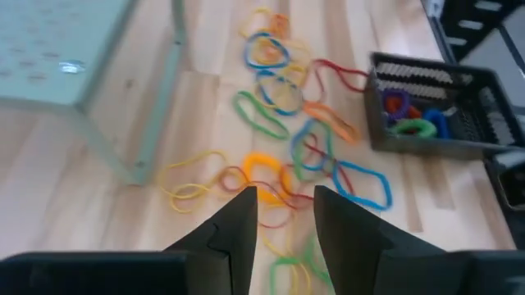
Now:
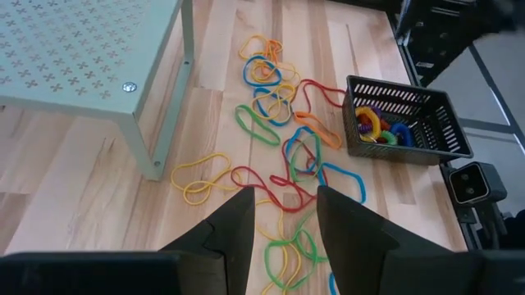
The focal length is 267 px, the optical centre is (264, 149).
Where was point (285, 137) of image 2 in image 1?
[293, 129]
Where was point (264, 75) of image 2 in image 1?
[269, 55]
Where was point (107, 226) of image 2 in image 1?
[79, 242]
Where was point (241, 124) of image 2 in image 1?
[242, 115]
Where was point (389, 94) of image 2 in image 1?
[422, 75]
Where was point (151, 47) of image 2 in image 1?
[108, 15]
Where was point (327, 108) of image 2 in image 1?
[344, 93]
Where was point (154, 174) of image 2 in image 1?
[133, 178]
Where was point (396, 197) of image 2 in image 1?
[430, 199]
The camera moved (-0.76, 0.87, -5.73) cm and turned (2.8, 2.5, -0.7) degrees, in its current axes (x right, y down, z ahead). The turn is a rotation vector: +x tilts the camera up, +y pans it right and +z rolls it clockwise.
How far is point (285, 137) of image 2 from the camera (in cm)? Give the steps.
Same point in image 1: (293, 129)
Lens distortion: small
With the camera's turn undone = (293, 129) rotated by (-2.8, -2.5, 0.7) degrees = (281, 142)
Parallax in y = 142 - 137 = 5 px, too small to triangulate
Depth: about 36.1 cm
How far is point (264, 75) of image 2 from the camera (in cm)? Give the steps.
Same point in image 1: (269, 55)
Lens distortion: small
With the camera's turn undone = (269, 55) rotated by (-2.8, -2.5, 0.7) degrees = (258, 69)
Parallax in x = 258 - 264 = -6 px, too small to triangulate
Depth: about 41.3 cm
